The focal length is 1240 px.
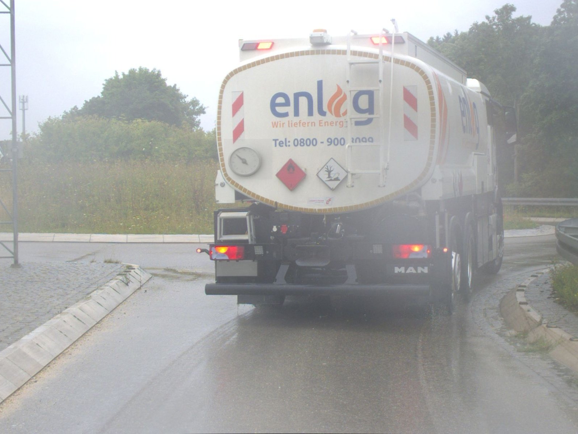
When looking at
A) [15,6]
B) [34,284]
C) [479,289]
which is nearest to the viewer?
[479,289]

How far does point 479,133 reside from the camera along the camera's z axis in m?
12.4

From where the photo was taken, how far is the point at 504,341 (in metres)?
12.2

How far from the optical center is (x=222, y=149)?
13.0 m

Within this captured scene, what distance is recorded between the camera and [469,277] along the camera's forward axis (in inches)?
511

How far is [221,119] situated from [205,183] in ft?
2.35

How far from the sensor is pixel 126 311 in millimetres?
14132

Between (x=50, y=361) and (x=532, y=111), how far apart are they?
5.39 m

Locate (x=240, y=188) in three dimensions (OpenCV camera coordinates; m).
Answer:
(-0.52, -0.29, 13.03)

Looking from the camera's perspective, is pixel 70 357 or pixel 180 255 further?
pixel 180 255

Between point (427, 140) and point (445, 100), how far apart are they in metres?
0.46

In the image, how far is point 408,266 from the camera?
12339mm

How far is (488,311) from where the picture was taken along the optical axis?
40.7ft

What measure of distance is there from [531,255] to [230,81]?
360cm

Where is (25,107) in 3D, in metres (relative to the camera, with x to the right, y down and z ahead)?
(-3.82, -1.57, 17.88)

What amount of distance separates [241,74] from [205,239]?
1766 mm

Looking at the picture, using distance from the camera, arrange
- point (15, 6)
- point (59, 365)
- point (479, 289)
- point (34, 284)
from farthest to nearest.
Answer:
1. point (15, 6)
2. point (34, 284)
3. point (479, 289)
4. point (59, 365)

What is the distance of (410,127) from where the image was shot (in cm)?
1269

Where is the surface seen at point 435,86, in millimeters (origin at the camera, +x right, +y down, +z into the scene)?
(1482, -1307, 12559)

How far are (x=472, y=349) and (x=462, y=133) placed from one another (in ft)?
7.01

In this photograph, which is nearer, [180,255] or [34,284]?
[180,255]

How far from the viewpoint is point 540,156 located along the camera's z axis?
40.6ft

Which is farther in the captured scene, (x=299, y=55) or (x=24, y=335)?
(x=299, y=55)
